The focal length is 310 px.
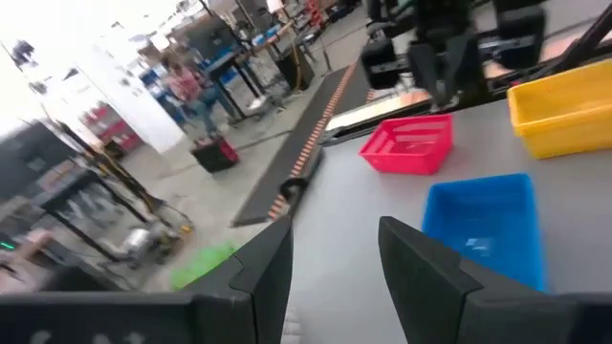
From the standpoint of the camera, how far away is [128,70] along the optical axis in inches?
171.86

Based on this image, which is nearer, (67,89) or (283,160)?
(283,160)

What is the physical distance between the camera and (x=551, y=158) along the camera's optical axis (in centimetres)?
43.6

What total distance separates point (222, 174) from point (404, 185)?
3.117 metres

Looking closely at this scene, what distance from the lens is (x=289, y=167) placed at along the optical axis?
2.689 meters

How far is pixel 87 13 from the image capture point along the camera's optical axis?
401.3 cm

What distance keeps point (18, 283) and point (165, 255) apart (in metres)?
0.968

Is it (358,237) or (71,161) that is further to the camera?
(71,161)

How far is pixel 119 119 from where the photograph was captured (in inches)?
173.87

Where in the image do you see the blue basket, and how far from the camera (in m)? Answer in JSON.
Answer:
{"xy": [483, 228], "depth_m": 0.400}

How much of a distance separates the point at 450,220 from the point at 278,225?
1.295ft

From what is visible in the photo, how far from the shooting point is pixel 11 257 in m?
1.829

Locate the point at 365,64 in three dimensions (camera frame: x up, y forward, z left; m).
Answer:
(0.137, 0.384, -0.071)

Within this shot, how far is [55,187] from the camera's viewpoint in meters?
2.378

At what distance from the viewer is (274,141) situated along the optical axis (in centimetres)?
334.1

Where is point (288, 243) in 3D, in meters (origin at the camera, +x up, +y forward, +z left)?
(-0.019, 0.088, 0.006)

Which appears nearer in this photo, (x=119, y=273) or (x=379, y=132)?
(x=379, y=132)

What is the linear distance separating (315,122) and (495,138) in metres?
2.646
